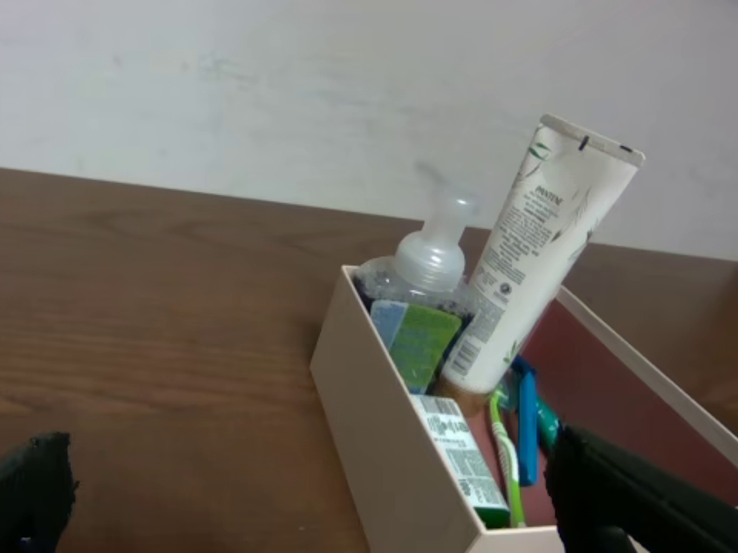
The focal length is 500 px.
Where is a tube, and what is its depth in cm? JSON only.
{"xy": [578, 168], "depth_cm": 28.5}
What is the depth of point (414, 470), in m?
0.227
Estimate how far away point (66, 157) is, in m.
0.554
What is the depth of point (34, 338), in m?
0.342
